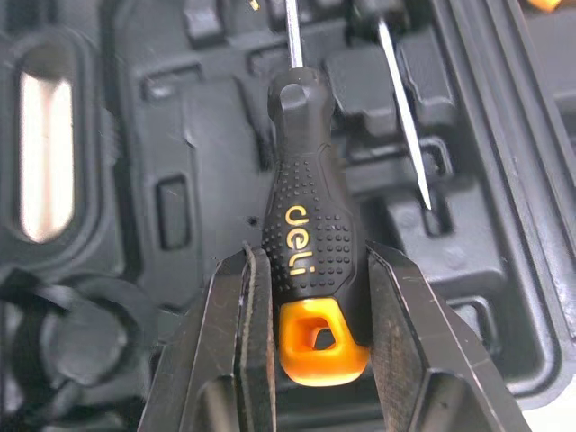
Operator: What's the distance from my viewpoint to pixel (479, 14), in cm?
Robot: 12.5 cm
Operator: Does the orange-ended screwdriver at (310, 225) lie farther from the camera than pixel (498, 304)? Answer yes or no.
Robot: no
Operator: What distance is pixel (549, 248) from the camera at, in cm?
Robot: 10.7 cm
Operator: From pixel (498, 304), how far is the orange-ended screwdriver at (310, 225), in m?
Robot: 0.074 m
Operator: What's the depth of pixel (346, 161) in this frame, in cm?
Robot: 13.4 cm
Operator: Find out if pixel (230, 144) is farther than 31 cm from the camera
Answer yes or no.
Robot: no
